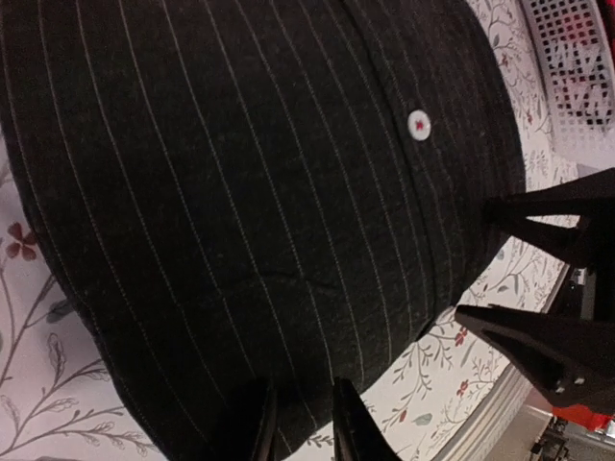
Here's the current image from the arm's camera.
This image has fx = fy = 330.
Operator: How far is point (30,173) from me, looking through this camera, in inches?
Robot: 2.4 in
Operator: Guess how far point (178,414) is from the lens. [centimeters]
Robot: 7.8 cm
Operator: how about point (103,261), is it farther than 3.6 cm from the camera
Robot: yes
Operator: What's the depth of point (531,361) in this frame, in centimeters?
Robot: 11.9 cm
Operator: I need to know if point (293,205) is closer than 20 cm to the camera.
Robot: yes
